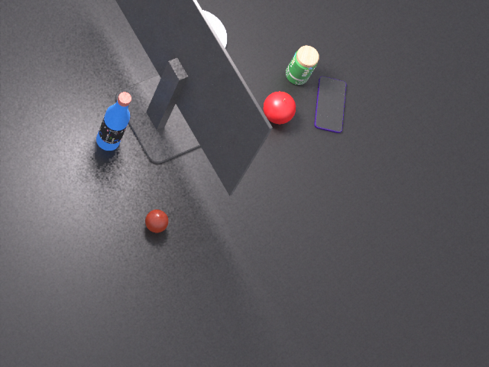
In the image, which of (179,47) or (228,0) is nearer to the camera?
(179,47)

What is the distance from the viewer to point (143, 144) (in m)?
3.871

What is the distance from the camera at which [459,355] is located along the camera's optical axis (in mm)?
3864

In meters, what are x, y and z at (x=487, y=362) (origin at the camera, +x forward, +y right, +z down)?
(3.876, 0.611, 0.450)

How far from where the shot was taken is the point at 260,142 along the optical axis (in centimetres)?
347.6

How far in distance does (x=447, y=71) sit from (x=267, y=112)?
568mm

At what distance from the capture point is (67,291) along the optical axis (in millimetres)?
3670

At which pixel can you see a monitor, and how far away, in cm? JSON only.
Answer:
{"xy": [192, 92], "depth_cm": 368.9}

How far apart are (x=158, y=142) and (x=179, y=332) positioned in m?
0.500

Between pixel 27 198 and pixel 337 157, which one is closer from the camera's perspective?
pixel 27 198

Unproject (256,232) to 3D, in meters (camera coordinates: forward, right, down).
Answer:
(3.861, 0.030, 0.123)

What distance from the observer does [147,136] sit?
3883mm

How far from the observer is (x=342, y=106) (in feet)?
13.348

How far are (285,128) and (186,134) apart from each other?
0.271 m

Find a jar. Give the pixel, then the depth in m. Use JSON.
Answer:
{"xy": [302, 65], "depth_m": 3.981}

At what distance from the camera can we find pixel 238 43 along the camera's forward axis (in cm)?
407.6

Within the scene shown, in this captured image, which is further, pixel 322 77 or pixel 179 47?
pixel 322 77

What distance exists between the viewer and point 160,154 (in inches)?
152.40

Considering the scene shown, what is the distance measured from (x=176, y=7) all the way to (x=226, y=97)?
247 millimetres
